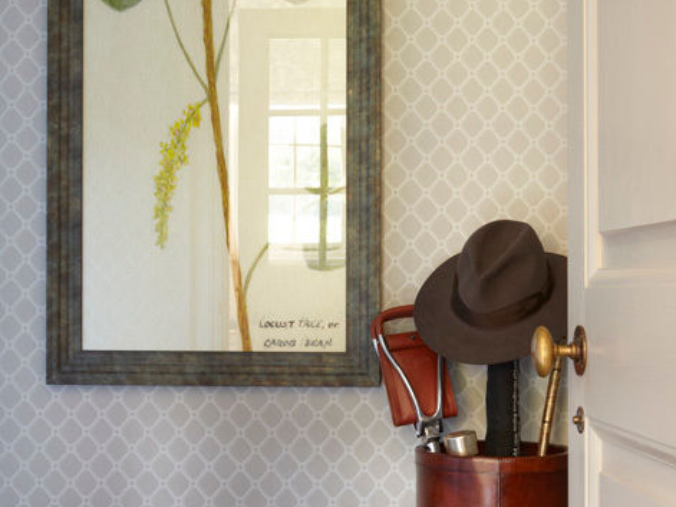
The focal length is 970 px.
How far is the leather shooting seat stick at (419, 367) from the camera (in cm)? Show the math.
Edges: (388, 308), (417, 429)
Actual size ~ 29.6 cm
Size in pixels = sqrt((417 - 388)**2 + (429 - 308)**2) = 124 px
Depth = focal length * actual size / size in pixels = 970 * 29.6 / 124 = 231.5 cm
